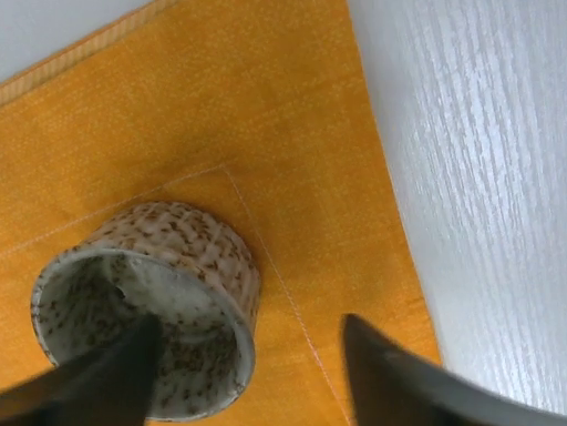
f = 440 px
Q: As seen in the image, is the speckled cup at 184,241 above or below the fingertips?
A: In the image, the speckled cup at 184,241 is above the fingertips.
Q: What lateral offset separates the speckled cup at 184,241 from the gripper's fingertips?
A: Just about 1.8 centimetres to the left.
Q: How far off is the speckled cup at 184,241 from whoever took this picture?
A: That's 12.6 centimetres.
